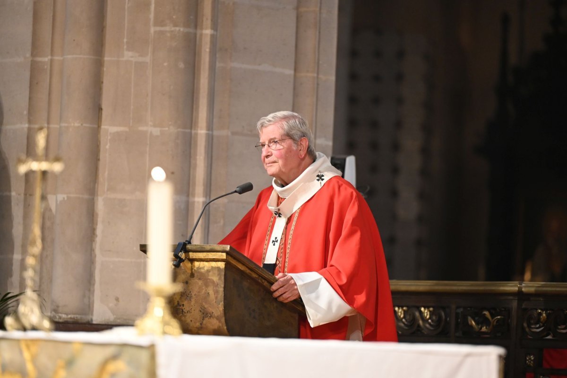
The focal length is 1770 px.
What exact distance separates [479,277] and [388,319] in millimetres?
6012

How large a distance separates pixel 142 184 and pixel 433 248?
10.9 feet

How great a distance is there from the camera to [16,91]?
12.6 meters

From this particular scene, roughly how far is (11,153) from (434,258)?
12.4 ft

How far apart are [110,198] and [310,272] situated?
4252mm

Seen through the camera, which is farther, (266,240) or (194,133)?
(194,133)

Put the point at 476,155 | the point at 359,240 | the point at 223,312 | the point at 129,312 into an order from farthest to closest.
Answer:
the point at 476,155, the point at 129,312, the point at 359,240, the point at 223,312

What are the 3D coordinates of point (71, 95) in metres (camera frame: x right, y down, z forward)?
(-1.45, -0.64, 12.12)

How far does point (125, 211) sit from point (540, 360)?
9.65 feet

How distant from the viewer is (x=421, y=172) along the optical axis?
14.6 meters

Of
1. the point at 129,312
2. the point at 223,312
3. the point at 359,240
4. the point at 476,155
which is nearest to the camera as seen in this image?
the point at 223,312

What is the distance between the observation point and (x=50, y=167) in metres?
5.13

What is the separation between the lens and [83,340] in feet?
16.4

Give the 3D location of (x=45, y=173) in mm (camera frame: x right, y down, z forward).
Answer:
(-1653, -105, 12320)

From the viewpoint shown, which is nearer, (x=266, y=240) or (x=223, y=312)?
(x=223, y=312)

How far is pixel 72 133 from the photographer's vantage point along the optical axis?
12039 mm

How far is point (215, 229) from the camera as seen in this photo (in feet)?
40.0

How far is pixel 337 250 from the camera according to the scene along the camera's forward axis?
8.19 meters

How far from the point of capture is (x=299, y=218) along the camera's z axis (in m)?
8.97

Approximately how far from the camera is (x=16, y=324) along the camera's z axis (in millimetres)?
5375

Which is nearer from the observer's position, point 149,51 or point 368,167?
point 149,51

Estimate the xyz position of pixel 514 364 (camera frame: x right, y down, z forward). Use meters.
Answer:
(1.48, 1.12, 11.33)

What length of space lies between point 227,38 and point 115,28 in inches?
30.7
